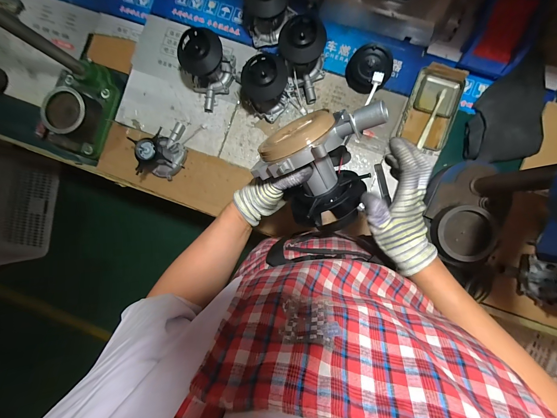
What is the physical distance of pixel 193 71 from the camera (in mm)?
581

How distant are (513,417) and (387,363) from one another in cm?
7.7

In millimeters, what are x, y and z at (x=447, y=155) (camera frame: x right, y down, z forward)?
(438, -139, 633)

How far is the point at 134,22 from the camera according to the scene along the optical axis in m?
0.70

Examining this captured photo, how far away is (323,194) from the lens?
0.31 metres

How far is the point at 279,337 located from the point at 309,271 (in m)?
0.07

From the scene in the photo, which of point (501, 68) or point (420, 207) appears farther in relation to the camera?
point (501, 68)

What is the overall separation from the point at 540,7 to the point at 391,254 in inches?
27.55

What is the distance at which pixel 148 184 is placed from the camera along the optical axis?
701 millimetres

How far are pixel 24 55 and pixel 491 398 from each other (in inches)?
48.82

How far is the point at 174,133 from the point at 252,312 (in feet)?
2.02

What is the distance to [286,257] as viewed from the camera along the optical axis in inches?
14.85

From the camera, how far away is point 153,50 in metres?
0.70

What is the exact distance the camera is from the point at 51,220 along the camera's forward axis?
4.902ft

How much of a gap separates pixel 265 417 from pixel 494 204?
0.68 meters

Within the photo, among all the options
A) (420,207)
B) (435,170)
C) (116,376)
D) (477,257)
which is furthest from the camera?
(435,170)

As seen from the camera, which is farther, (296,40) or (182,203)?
(182,203)

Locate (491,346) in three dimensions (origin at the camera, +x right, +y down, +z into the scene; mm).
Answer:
(250, 162, 286)

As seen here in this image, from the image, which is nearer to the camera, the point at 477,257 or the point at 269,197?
the point at 269,197

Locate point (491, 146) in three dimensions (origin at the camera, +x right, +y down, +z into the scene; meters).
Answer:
(0.522, -0.152, 0.596)

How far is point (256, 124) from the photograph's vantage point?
67.7cm

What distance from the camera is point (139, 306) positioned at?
11.55 inches

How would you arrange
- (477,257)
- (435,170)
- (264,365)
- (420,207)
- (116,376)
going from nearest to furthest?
(264,365), (116,376), (420,207), (477,257), (435,170)
